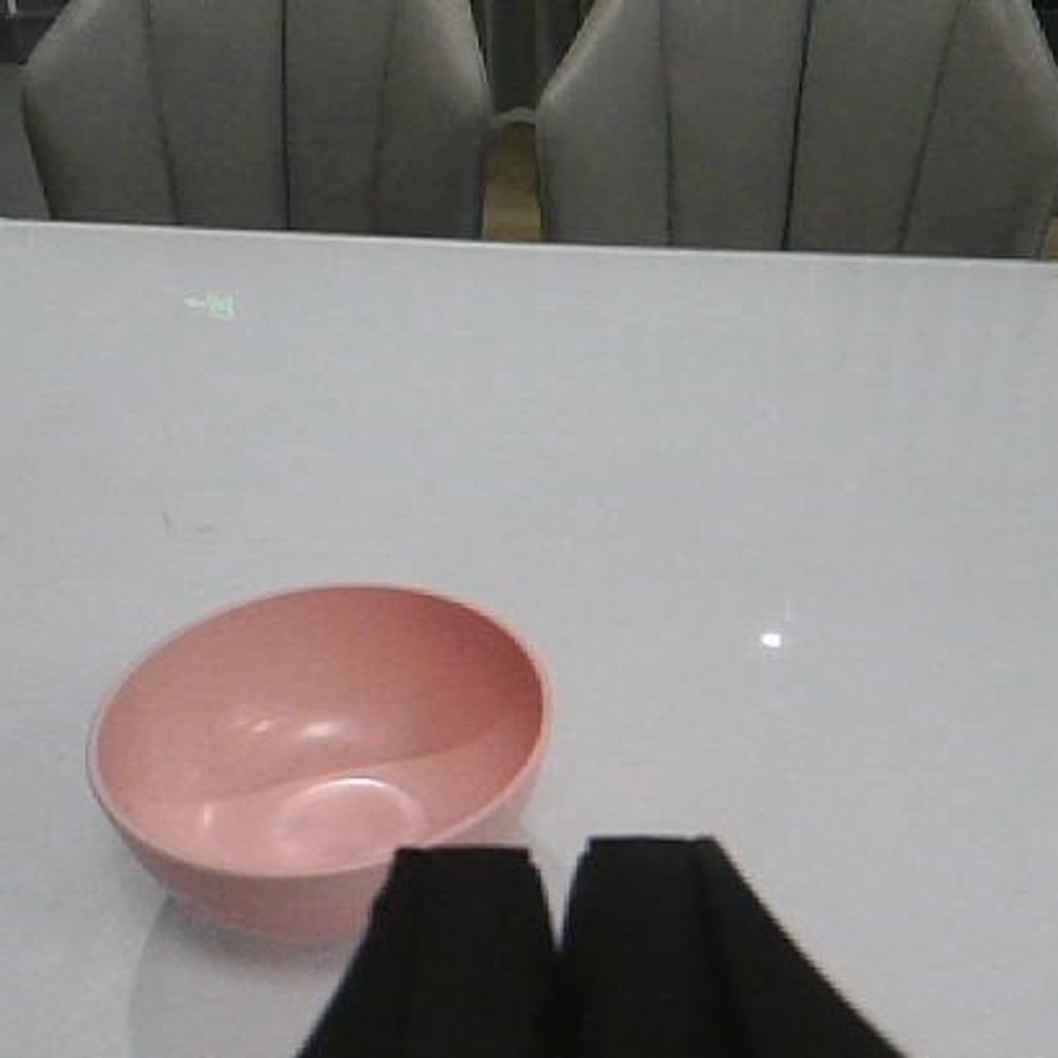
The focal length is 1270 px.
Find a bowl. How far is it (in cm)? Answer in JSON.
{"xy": [314, 730], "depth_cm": 42.4}
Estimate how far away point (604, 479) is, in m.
0.607
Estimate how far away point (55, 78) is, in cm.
126.5
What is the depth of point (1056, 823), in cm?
41.4
